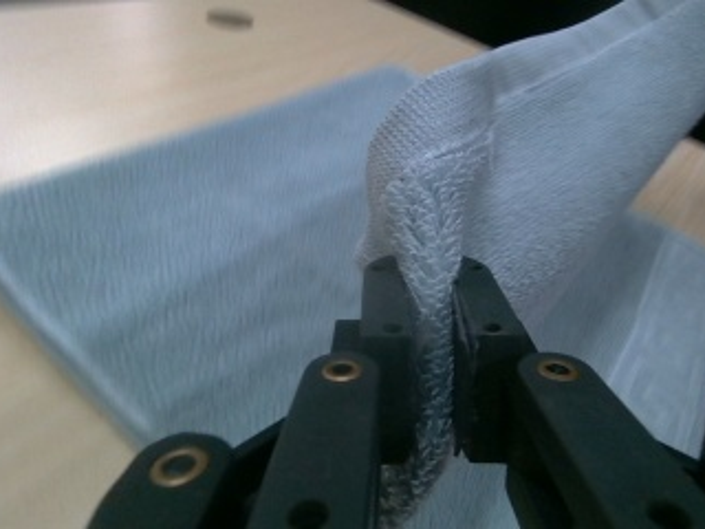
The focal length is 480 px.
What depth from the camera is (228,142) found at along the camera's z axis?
1.143 feet

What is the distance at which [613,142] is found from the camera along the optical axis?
172 mm

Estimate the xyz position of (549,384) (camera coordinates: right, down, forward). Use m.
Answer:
(0.027, 0.017, 0.065)

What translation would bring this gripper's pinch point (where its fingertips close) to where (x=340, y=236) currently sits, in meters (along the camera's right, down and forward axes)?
(-0.023, -0.023, 0.182)

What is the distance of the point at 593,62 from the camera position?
17.4cm

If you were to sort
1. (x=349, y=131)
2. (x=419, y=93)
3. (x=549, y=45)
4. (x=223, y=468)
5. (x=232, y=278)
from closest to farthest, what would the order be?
(x=223, y=468)
(x=419, y=93)
(x=549, y=45)
(x=232, y=278)
(x=349, y=131)

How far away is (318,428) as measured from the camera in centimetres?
5.9

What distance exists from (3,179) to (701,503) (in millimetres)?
347

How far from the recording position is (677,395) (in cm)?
25.2

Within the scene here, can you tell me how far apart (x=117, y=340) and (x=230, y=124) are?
7.89 inches

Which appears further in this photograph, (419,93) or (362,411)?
(419,93)

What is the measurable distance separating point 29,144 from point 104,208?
0.083m

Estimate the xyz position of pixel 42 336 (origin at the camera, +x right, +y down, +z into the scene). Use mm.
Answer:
(-137, 32, 217)

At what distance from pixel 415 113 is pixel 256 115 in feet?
0.951

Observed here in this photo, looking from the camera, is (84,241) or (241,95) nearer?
(84,241)

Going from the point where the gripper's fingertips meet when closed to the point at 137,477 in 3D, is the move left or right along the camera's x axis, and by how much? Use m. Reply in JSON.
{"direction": "left", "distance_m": 0.040}

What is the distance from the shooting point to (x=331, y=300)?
0.838ft

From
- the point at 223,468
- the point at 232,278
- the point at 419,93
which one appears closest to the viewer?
the point at 223,468

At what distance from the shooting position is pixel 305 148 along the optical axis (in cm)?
36.2

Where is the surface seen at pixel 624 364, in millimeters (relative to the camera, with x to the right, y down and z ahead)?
(153, 56, 260)

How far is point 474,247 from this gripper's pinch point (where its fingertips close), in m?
0.030

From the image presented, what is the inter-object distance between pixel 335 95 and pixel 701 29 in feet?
0.928

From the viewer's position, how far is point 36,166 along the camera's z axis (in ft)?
0.984

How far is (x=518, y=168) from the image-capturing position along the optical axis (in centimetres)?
14.6

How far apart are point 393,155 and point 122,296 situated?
0.180 meters

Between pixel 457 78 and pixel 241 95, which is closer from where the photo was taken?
pixel 457 78

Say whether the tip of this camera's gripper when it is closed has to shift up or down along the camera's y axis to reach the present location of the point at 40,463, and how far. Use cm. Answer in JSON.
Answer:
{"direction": "down", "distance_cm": 6.7}
